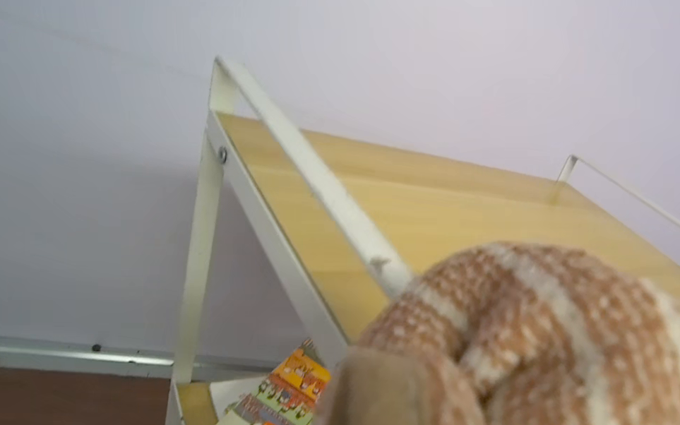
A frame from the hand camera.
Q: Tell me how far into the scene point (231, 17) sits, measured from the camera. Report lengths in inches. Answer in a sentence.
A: From the viewpoint of this photo, point (231, 17) is 16.9 in away.
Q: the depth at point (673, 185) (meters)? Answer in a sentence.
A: The camera sees point (673, 185) at a depth of 0.570 m.
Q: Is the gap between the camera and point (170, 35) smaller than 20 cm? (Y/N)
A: N.
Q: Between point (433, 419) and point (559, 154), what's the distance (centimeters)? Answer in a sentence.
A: The distance of point (433, 419) from point (559, 154) is about 53.5 cm.
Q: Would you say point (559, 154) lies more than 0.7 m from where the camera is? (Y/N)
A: N.
